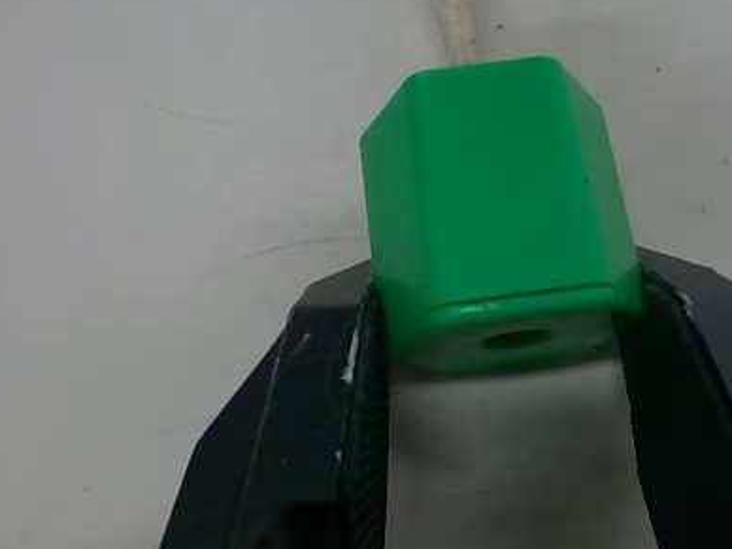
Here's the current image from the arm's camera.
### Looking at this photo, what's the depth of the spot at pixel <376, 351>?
81 millimeters.

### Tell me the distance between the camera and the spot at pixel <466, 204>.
78 millimeters.

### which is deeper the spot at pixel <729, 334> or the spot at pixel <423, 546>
The spot at pixel <423, 546>.

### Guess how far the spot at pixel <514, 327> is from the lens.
77 millimeters.

